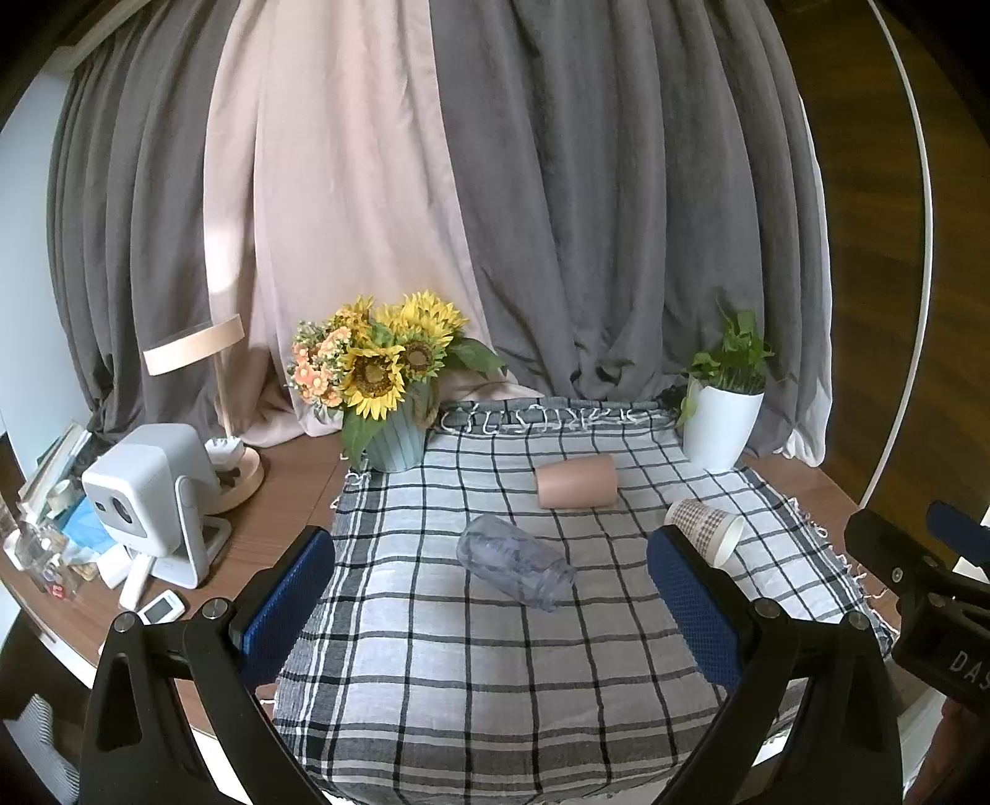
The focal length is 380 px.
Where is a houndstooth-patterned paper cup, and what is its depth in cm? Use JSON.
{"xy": [706, 529], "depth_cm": 39.6}
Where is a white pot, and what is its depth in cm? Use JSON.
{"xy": [721, 426], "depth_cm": 54.4}
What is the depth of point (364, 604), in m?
0.375
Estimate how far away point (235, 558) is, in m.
0.421
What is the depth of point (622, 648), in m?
0.321
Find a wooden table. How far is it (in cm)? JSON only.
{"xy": [271, 520], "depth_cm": 49.9}
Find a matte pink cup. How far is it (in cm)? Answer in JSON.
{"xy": [576, 482], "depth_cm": 49.9}
